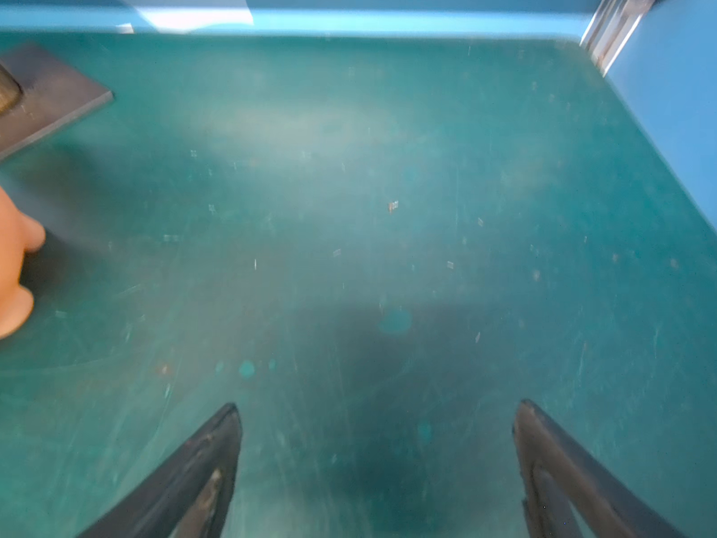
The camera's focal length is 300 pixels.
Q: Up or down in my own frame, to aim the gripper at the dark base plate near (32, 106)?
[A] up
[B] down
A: [A]
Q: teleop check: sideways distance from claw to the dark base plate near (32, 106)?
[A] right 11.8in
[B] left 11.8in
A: [B]
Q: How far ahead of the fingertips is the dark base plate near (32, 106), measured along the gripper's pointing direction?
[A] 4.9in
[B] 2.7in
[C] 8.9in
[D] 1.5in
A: [C]
